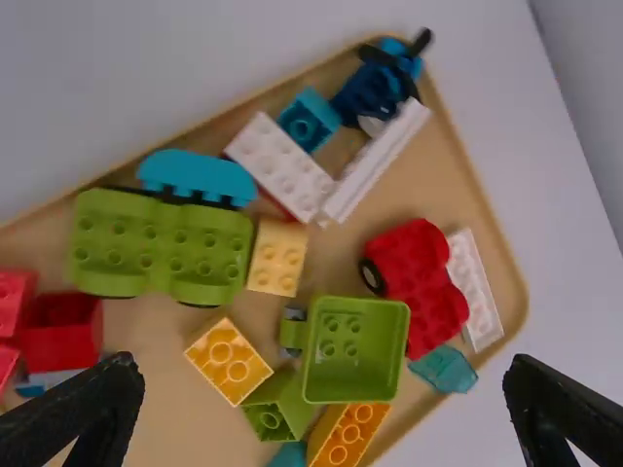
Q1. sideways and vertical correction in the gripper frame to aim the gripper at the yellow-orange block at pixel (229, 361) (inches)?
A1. left 2.2 in, down 3.9 in

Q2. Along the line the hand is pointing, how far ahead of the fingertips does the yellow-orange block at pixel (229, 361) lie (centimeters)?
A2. approx. 10.7 cm

